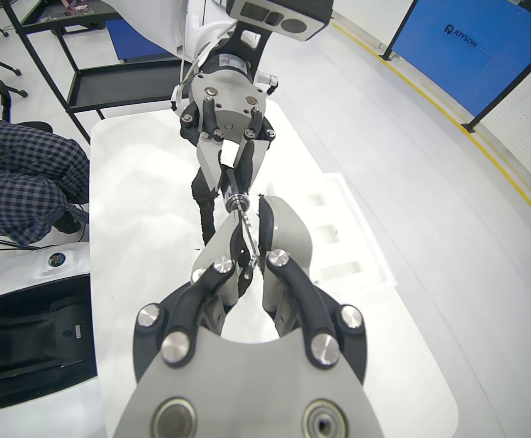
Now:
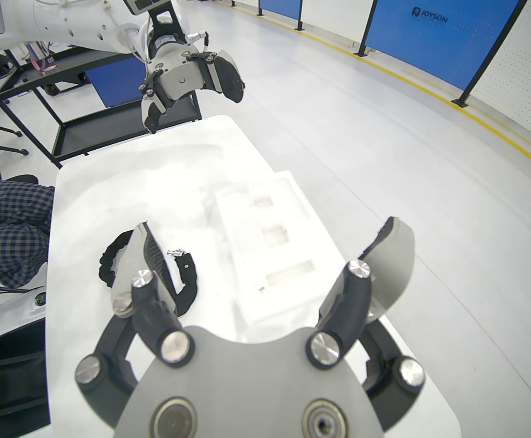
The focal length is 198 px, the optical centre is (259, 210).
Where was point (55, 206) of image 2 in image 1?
[93, 165]
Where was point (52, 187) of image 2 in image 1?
[73, 141]
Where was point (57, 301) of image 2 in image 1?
[103, 271]
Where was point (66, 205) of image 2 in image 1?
[106, 167]
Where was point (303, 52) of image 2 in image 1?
[330, 42]
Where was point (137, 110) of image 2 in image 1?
[163, 71]
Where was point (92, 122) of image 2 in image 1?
[112, 75]
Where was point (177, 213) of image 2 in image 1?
hidden
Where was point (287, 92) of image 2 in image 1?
[310, 81]
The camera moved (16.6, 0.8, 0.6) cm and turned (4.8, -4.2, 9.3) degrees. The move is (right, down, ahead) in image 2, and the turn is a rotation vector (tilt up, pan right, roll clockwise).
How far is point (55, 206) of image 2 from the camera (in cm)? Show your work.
Same point in image 1: (93, 165)
Lens distortion: too large to triangulate
Depth: about 51.3 cm
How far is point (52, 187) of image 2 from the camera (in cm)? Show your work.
Same point in image 1: (73, 141)
Lens distortion: too large to triangulate
Depth: about 69.2 cm
